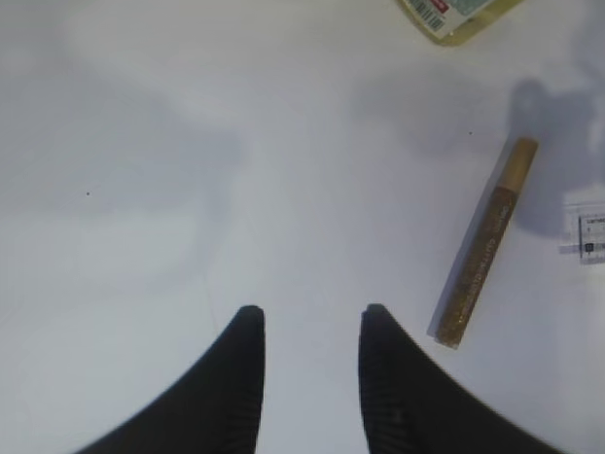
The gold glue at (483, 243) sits 28.0 cm from the camera.
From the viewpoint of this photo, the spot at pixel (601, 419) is 30.7 cm away.
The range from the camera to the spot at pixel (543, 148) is 28.9 cm.
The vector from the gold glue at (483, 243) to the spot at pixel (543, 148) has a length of 7.0 cm.
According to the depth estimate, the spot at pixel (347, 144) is 27.8 cm from the camera.
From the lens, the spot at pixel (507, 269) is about 29.3 cm away.
